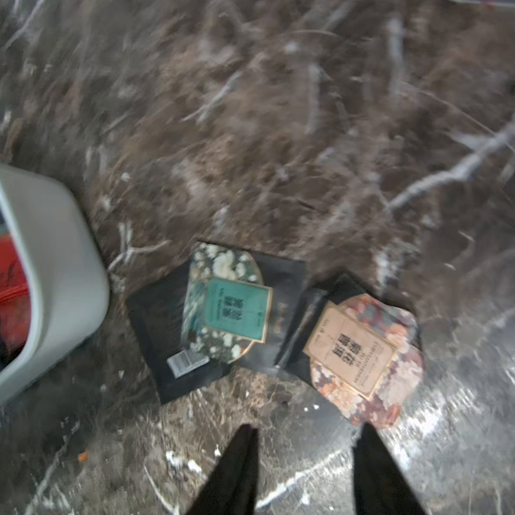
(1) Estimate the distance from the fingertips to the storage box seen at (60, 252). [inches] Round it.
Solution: Around 9 inches to the storage box seen at (60, 252).
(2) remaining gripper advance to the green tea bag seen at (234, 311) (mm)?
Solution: Around 114 millimetres forward.
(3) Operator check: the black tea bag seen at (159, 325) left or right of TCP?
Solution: Left!
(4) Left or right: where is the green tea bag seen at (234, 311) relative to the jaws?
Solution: Easy: left.
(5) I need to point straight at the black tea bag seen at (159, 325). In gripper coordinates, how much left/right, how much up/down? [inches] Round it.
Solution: Aligning the claw with the black tea bag seen at (159, 325) in the gripper frame takes 5 inches left and 2 inches down.
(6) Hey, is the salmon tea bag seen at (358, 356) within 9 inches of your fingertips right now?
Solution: Yes
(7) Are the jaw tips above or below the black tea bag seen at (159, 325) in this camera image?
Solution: The jaw tips appear below the black tea bag seen at (159, 325) in the camera image.
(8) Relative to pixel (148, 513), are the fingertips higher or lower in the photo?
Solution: In the photo, the fingertips appear higher than pixel (148, 513).
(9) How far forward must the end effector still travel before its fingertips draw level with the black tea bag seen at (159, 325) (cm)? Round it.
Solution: Estimated 13 centimetres.
